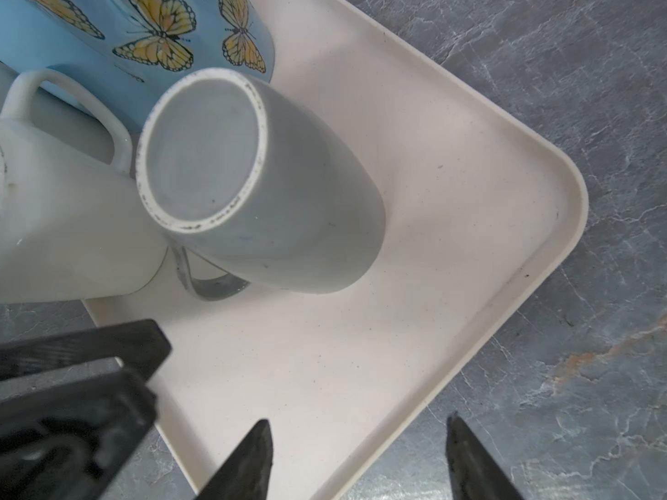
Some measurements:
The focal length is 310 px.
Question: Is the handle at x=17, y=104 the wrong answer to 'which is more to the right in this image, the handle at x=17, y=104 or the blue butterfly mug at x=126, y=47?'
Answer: yes

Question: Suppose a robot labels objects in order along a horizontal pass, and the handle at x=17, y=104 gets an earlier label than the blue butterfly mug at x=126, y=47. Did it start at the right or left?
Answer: left

